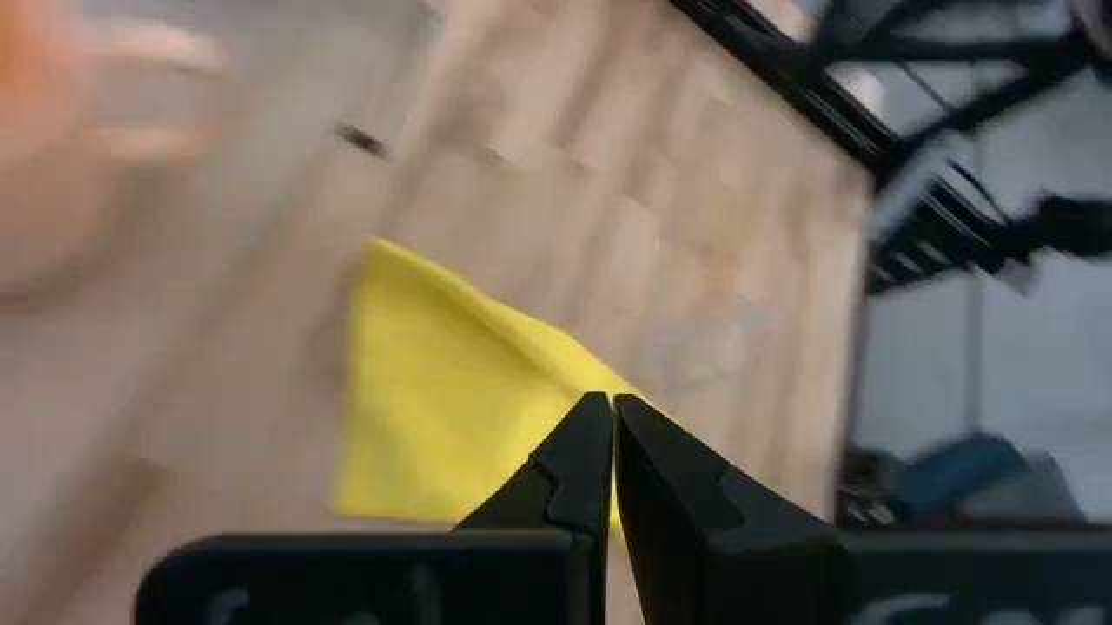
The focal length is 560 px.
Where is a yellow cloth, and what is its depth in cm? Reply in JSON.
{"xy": [469, 375], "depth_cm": 39.6}
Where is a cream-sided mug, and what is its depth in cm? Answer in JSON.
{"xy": [72, 150], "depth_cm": 33.4}
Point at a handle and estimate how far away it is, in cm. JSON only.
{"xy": [136, 44], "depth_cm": 36.5}
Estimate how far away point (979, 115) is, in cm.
71.9
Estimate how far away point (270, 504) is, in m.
0.332
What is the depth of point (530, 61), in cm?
52.4
